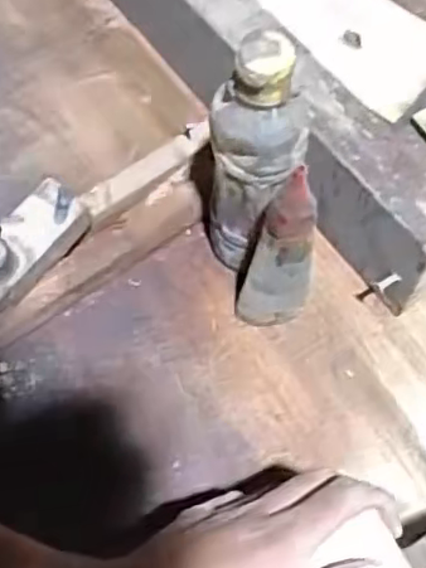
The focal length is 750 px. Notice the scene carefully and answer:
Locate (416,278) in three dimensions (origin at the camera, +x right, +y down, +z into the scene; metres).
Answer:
(0.134, -0.003, 0.487)

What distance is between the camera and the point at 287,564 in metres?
0.335

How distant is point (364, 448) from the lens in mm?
513

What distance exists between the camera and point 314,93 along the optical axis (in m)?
0.505

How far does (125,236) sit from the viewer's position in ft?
1.799

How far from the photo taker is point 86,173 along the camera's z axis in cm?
59.3

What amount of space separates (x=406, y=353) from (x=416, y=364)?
1.1 cm

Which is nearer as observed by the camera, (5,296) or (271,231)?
(271,231)

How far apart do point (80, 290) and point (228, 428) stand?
0.145 metres

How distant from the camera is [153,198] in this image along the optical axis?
58.1cm

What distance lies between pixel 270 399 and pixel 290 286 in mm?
91

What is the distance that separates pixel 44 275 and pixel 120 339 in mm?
72

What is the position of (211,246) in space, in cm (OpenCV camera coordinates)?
(-0.1, -2.9, 56.5)

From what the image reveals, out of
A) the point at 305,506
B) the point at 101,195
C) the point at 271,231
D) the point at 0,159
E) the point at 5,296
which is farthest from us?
the point at 0,159

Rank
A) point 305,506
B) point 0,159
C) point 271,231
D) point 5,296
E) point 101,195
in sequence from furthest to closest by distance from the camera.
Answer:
point 0,159 → point 101,195 → point 5,296 → point 271,231 → point 305,506

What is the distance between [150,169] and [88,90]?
0.132 meters

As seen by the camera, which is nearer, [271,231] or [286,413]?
[271,231]

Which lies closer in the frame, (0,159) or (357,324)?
(357,324)

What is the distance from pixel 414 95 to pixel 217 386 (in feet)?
0.940

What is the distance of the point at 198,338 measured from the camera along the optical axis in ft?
1.795

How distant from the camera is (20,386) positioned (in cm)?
53.5

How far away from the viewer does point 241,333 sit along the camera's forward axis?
54.7 centimetres

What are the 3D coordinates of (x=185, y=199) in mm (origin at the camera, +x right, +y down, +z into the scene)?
(-20, -64, 558)
